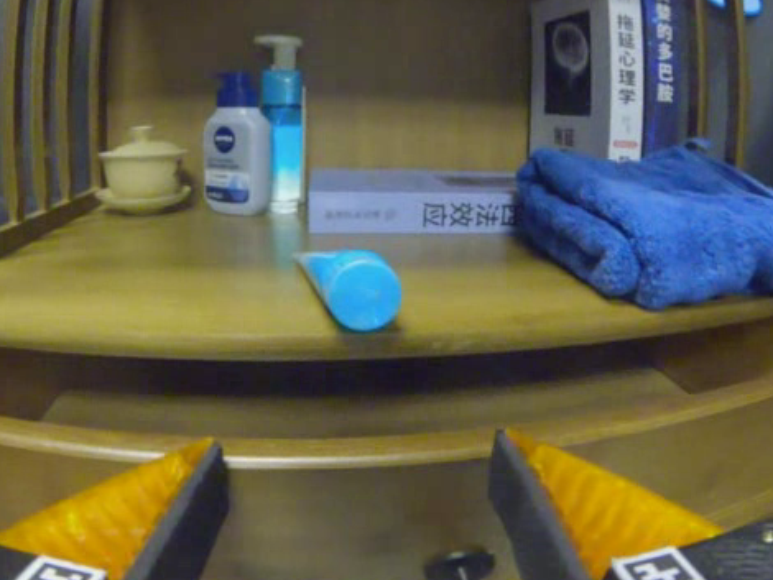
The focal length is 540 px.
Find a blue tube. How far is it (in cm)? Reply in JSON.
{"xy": [351, 286], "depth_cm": 21.0}
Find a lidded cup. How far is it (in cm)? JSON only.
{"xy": [143, 166], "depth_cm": 43.4}
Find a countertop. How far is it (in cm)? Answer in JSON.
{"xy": [185, 298], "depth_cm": 25.4}
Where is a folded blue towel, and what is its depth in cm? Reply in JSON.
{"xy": [671, 224], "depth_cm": 23.7}
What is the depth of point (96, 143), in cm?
48.7
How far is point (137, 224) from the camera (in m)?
0.41
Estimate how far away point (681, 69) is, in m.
0.37
